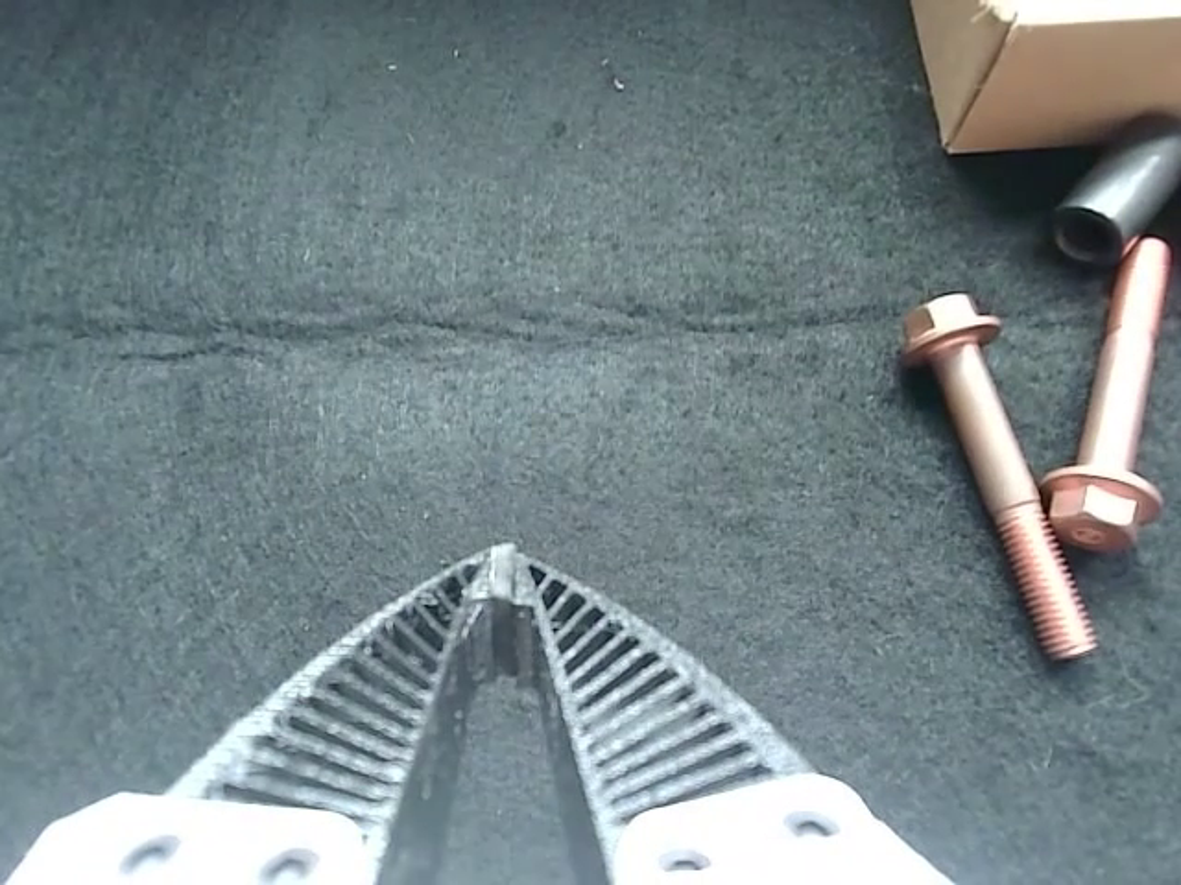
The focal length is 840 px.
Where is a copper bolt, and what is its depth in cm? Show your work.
Location: (949, 330)
Edge pixels: (938, 297), (1046, 654)
Apparent size = sqrt((1046 - 938)^2 + (654 - 297)^2) = 373 px
Actual size ≈ 7.4 cm
Distance from the camera = focal length * actual size / apparent size = 840 * 7.4 / 373 = 16.7 cm
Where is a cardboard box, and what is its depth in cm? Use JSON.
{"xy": [1026, 74], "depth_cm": 18.6}
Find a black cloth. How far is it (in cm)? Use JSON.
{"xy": [382, 290], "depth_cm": 19.6}
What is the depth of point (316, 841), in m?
0.070
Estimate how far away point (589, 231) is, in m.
0.201
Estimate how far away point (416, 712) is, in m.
0.094
